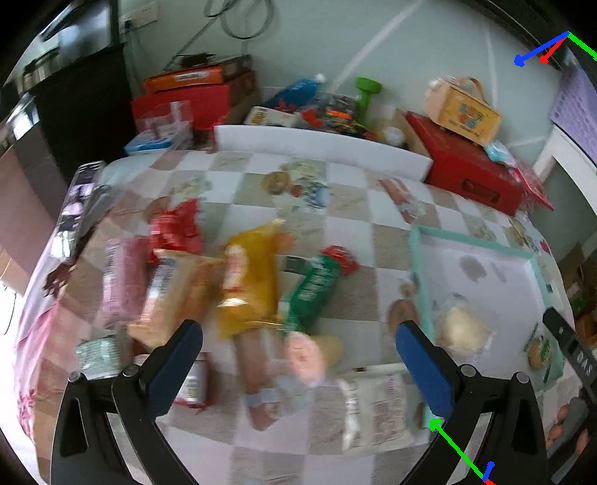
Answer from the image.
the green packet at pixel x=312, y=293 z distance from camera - 0.18 metres
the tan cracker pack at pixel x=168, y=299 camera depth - 0.16 metres
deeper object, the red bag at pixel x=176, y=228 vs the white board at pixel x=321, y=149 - the white board
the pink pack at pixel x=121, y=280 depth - 0.18 metres
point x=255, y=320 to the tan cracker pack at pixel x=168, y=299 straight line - 0.07 metres
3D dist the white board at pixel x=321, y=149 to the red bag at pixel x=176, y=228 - 0.29 metres
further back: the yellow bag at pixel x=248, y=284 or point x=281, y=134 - point x=281, y=134
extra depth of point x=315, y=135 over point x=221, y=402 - 0.19 metres
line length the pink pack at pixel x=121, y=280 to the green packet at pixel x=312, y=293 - 0.19 metres
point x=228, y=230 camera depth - 0.26 metres
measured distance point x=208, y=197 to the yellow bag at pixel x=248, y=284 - 0.17 metres
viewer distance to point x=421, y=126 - 0.45 metres
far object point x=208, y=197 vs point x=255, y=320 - point x=208, y=197
